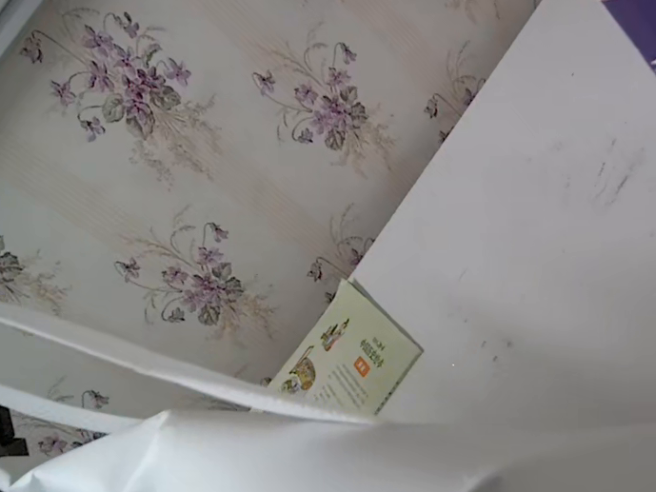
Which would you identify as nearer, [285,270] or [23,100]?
[23,100]

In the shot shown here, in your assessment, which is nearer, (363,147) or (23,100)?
(23,100)

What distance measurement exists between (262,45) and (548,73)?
297 millimetres

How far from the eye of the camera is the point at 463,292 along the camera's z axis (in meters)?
0.534

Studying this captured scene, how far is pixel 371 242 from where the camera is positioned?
77.4cm

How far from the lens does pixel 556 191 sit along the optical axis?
50.9 cm

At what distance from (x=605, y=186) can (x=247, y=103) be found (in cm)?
39.1

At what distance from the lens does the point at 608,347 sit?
37.7 centimetres

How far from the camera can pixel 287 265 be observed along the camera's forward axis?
75.1 cm

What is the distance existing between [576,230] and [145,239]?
445 mm

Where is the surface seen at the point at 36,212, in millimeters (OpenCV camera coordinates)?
(-273, -26, 675)

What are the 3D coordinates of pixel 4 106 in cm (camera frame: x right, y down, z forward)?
(-28.7, -11.5, 65.1)

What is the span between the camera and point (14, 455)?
0.877 feet

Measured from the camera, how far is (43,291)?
68.9 cm

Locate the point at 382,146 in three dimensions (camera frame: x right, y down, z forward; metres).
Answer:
(0.070, -0.105, 0.757)

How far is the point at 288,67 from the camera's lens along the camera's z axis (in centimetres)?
71.5

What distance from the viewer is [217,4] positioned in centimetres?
68.7

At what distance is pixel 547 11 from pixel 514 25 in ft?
0.238

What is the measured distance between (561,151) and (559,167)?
0.019 meters

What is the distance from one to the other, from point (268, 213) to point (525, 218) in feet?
1.021
